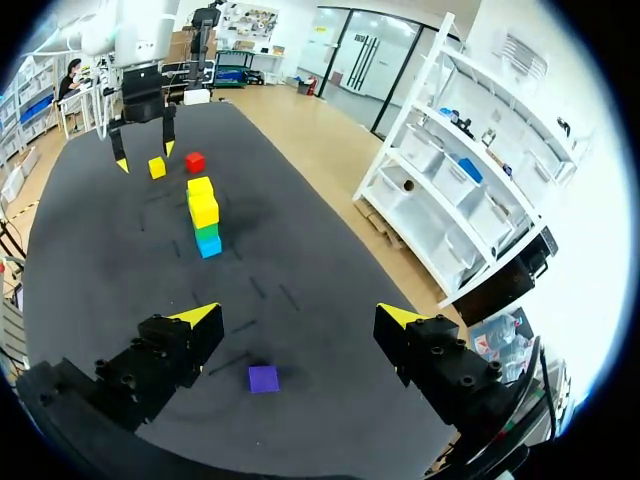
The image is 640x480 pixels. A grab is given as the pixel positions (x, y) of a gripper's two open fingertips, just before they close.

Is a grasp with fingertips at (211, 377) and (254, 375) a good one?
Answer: No

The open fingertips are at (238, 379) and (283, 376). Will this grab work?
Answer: Yes

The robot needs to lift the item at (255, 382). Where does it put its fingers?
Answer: [[239, 379], [283, 377]]

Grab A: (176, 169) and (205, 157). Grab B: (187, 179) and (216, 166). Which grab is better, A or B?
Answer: A

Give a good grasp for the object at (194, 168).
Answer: [[180, 172], [208, 160]]

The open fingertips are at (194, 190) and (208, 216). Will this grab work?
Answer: No

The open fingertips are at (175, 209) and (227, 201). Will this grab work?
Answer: Yes

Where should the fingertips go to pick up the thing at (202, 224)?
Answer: [[183, 216], [221, 207]]

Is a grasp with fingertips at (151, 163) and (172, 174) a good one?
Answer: Yes

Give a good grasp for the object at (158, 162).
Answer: [[146, 175], [168, 166]]

